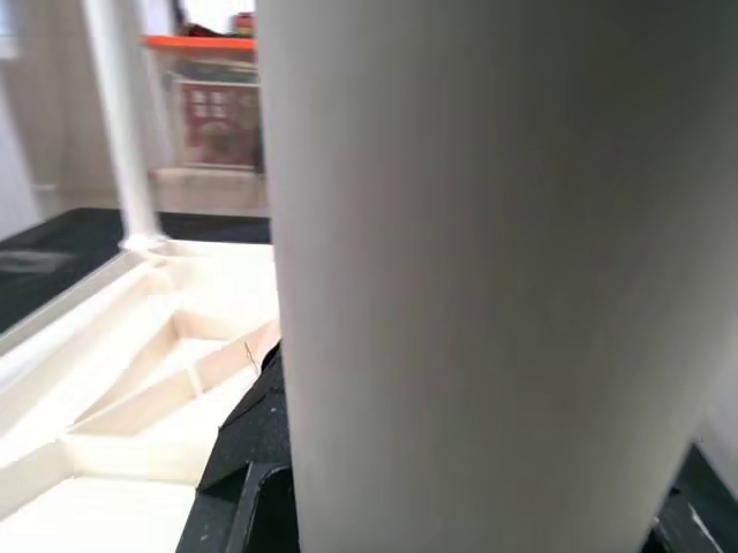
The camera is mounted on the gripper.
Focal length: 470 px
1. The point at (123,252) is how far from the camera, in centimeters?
49.2 cm
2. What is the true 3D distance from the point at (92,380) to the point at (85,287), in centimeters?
13.6 cm
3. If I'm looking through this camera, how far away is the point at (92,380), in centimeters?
33.6 cm
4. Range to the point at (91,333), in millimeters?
383 mm
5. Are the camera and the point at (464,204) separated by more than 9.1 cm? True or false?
False
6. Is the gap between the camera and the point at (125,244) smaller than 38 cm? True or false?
False
